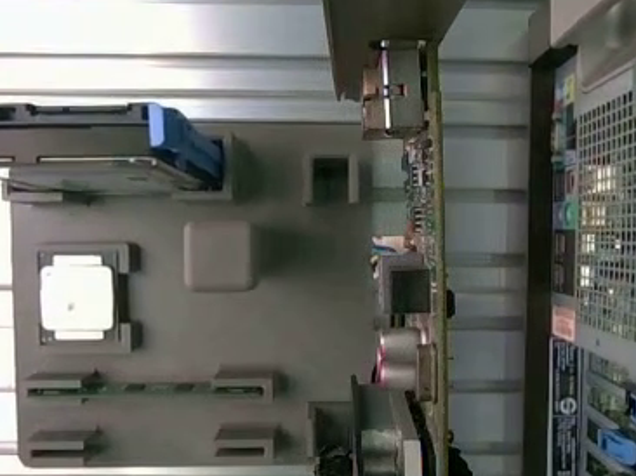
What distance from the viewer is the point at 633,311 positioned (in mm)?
288

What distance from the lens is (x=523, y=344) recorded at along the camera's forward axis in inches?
16.42

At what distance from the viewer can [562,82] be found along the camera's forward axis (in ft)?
1.273

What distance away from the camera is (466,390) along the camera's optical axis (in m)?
0.419

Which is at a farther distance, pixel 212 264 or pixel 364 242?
pixel 364 242

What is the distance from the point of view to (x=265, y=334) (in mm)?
419

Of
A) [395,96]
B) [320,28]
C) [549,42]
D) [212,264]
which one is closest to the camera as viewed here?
[395,96]

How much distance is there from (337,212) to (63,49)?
195 millimetres

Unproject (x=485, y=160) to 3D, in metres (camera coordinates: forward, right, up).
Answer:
(0.419, 0.103, 0.047)

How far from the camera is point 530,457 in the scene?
40.4cm

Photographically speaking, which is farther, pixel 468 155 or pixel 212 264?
pixel 468 155

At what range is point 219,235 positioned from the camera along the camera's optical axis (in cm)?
27.9

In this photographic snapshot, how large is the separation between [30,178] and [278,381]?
184mm

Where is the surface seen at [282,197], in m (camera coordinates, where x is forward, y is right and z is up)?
(0.419, -0.021, 0.024)

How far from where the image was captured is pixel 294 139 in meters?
0.419

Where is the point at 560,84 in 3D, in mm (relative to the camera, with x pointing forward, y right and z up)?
(391, 140, 89)

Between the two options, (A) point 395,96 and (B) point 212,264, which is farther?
(B) point 212,264

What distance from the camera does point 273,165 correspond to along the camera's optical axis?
419 mm

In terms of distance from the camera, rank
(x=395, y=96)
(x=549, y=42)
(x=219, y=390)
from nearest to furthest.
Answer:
(x=395, y=96) < (x=549, y=42) < (x=219, y=390)

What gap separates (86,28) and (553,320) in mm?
332

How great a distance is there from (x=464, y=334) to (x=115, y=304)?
21.1cm

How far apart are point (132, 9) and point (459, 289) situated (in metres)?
0.263

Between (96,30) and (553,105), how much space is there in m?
0.279
